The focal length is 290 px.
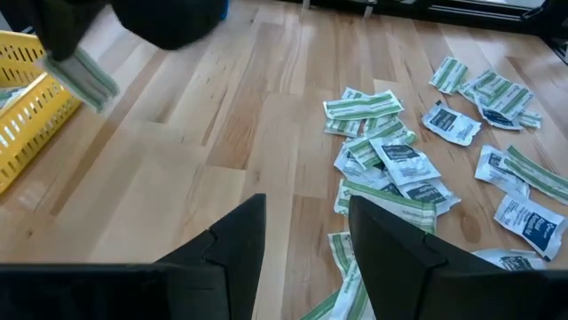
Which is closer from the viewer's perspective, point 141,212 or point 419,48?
point 141,212

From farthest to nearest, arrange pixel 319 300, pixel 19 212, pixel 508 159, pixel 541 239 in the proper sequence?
1. pixel 508 159
2. pixel 541 239
3. pixel 19 212
4. pixel 319 300

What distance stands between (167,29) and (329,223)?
176mm

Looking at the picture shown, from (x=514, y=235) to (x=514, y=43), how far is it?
1.314ft

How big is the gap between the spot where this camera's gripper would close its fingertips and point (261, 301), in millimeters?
115

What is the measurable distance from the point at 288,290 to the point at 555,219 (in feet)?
0.802

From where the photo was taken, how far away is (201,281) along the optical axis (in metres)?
0.043

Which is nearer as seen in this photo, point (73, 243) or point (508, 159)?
point (73, 243)

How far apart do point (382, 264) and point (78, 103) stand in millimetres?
332

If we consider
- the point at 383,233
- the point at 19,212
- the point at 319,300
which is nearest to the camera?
the point at 383,233

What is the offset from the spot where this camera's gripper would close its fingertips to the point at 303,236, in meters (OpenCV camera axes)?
(0.004, 0.039, 0.116)

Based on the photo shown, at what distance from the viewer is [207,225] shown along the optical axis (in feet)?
0.736

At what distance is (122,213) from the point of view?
0.224m

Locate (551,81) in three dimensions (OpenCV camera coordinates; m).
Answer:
(0.383, -0.116, 0.410)

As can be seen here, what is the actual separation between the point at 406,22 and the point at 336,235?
437 mm

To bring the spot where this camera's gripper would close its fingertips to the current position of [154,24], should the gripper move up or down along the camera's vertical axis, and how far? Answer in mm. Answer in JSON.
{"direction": "up", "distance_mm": 89}

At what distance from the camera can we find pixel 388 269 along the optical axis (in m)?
0.076

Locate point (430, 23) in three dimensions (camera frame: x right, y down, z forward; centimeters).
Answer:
(25.4, -24.2, 49.8)

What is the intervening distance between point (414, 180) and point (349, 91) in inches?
5.52

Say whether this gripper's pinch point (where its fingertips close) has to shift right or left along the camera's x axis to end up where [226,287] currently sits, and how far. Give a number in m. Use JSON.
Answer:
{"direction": "left", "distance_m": 0.022}

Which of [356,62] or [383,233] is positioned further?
[356,62]

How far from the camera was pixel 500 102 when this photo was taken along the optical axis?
14.11 inches

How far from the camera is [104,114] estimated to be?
29.1 centimetres

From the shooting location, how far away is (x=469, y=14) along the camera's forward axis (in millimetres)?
490

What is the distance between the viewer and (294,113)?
318 mm

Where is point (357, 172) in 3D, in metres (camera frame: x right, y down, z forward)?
(0.066, 0.010, 0.267)

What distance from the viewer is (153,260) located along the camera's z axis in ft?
0.669
